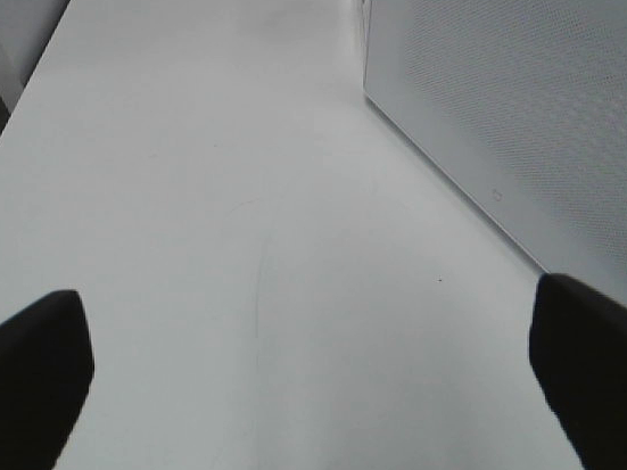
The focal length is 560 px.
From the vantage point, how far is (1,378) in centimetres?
9.3

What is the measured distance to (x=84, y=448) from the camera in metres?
0.356

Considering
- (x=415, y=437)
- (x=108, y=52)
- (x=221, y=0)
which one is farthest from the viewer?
(x=221, y=0)

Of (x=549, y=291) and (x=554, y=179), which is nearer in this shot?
(x=549, y=291)

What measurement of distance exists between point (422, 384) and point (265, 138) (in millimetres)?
271

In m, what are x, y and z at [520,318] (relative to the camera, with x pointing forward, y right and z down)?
(0.408, 0.148, 0.059)

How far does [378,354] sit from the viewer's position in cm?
39.1

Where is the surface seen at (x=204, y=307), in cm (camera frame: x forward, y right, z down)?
(41.7, -8.0, 5.3)

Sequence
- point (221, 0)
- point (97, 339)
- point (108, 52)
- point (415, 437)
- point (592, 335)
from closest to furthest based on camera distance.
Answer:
point (592, 335) → point (415, 437) → point (97, 339) → point (108, 52) → point (221, 0)

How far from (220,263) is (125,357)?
3.79 inches

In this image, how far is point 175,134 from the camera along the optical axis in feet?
1.762

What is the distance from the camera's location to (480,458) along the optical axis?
349mm

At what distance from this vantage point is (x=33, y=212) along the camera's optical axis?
47.8 cm

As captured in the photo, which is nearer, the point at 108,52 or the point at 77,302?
the point at 77,302

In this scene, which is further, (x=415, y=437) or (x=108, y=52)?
(x=108, y=52)

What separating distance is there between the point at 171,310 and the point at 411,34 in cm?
28.9

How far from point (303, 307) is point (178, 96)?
11.26 inches

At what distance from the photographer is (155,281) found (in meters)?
0.431

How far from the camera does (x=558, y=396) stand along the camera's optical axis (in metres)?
0.114

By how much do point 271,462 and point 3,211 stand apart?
0.313 meters

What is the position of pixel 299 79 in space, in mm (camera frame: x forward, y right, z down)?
(589, -15, -166)

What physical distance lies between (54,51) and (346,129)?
353 millimetres

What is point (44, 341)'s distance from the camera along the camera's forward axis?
0.105 meters
